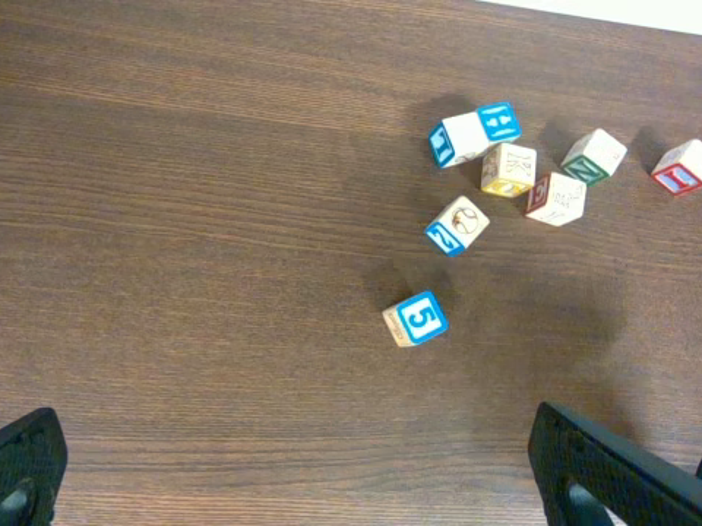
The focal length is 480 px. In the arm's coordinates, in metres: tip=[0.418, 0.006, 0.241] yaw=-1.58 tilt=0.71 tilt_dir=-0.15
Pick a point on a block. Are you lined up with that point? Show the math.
Block: pixel (461, 221)
Where the gripper would land if it went straight down: (255, 395)
Gap right in the image ≈ 0.148 m
Gap up in the image ≈ 0.127 m
Image right, in the arm's axes = (cos(yaw), sin(yaw)) = (cos(-1.58), sin(-1.58)) = (-0.009, -1.000)
Image up, in the arm's axes = (-sin(yaw), cos(yaw)) = (1.000, -0.009)
Move = gap right * image right + gap up * image up = 0.148 * (-0.009, -1.000) + 0.127 * (1.000, -0.009) = (0.126, -0.149) m
Target = tip + move = (0.418, 0.006) + (0.126, -0.149) = (0.544, -0.143) m
Distance to move = sqrt(0.126^2 + (-0.149)^2) = 0.195 m
Lined up (within 0.02 m)? 0.195 >= 0.02, so no
